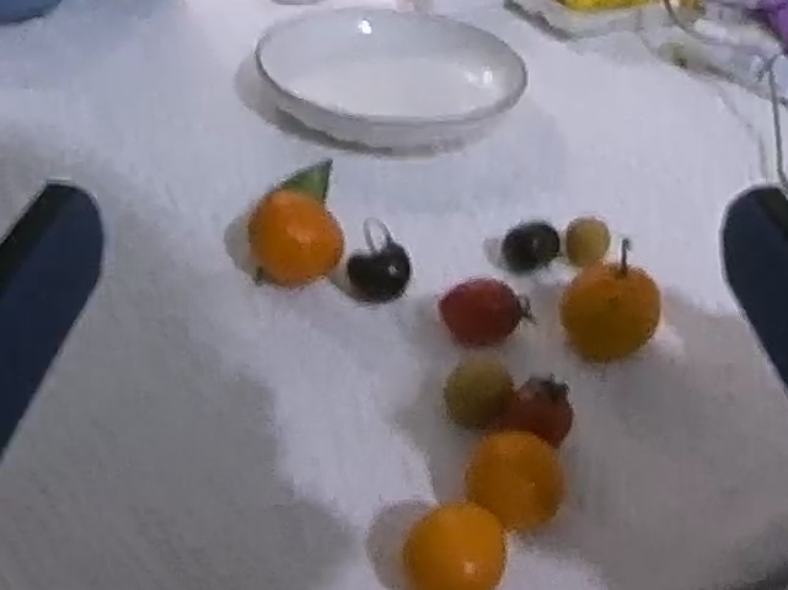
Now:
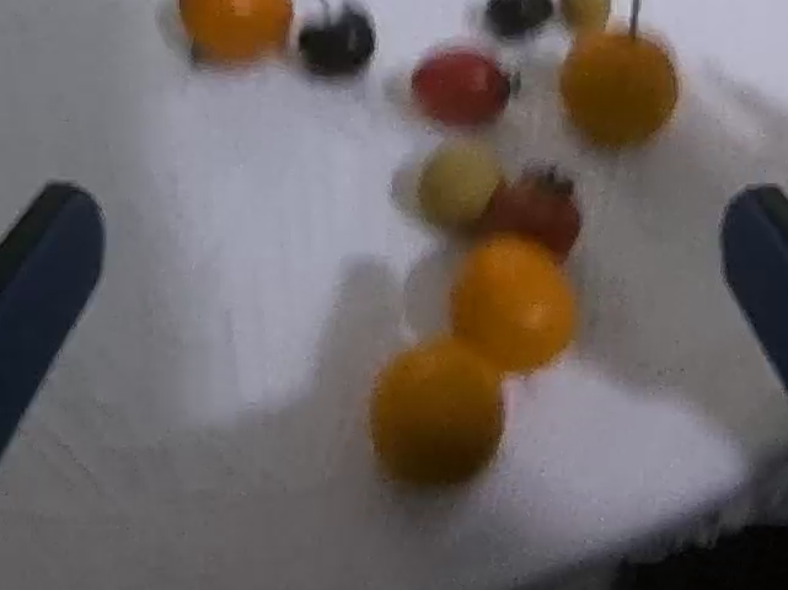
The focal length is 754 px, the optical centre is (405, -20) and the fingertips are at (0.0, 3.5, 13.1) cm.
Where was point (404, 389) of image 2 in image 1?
[430, 537]
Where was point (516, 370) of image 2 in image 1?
[516, 527]
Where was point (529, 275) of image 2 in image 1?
[530, 458]
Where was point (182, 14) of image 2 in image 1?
[249, 240]
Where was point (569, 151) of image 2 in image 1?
[567, 365]
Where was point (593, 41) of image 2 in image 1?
[591, 274]
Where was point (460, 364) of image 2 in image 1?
[471, 518]
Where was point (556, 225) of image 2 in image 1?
[553, 420]
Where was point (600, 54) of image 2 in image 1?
[596, 285]
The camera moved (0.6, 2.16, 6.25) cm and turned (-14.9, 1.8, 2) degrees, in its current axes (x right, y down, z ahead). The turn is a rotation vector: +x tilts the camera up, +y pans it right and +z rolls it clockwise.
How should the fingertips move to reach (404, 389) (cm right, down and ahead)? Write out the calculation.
Match in image 1: (430, 537)
Lens distortion: too large to triangulate
Depth by eye ~ 14.8 cm
Right of the camera ~ 0.0 cm
Down from the camera ~ 9.0 cm
Offset = (right, down, depth) - fingertips = (0.0, 9.0, 14.8) - (0.0, 3.5, 13.1) = (0.0, 5.5, 1.7) cm
Would closing now pinch that exact spot? no
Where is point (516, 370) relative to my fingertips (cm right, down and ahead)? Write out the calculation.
Match in image 1: (516, 527)
Lens distortion: too large to triangulate
Depth by eye ~ 17.0 cm
Right of the camera ~ 2.8 cm
Down from the camera ~ 9.8 cm
Offset = (right, down, depth) - fingertips = (2.8, 9.8, 17.0) - (0.0, 3.5, 13.1) = (2.8, 6.3, 3.9) cm
Would closing now pinch that exact spot? no
